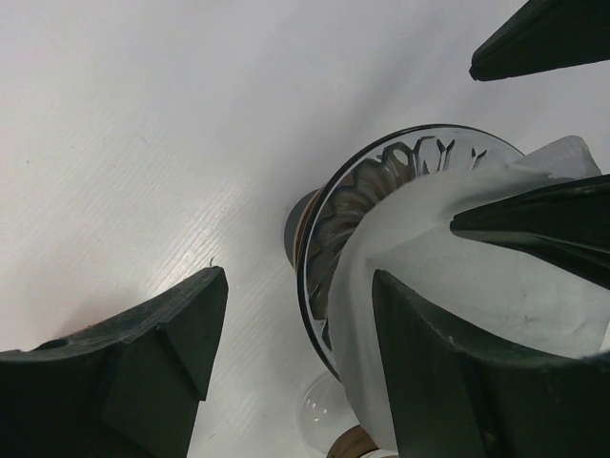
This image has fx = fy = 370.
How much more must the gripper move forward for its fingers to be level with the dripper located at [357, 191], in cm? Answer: About 1.7 cm along the axis.
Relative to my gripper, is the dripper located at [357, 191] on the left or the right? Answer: For the dripper located at [357, 191], it's right.
